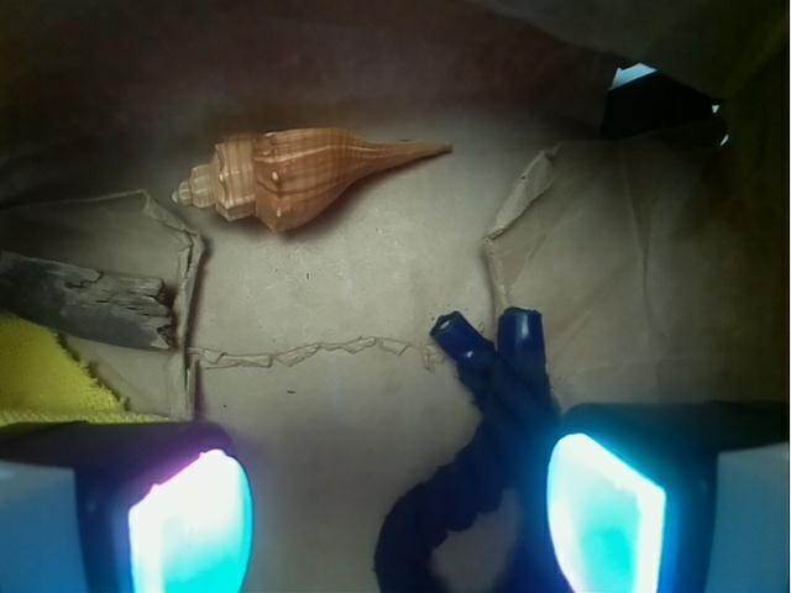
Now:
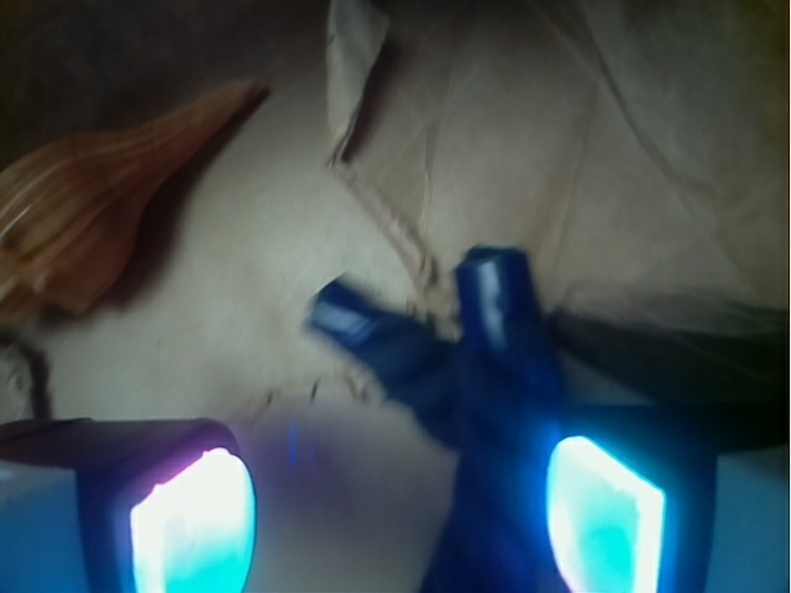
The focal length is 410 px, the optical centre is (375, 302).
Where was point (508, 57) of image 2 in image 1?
[599, 215]
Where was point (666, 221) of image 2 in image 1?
[636, 345]
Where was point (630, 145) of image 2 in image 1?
[637, 297]
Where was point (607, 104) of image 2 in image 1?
[636, 269]
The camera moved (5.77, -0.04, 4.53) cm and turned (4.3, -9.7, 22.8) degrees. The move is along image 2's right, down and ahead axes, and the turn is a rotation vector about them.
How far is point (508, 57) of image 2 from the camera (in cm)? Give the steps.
Match in image 1: (599, 215)
Lens distortion: too large to triangulate
Depth ≈ 8.7 cm
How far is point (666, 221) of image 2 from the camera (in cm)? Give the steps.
Match in image 1: (636, 345)
Lens distortion: too large to triangulate
Depth ≈ 8.0 cm
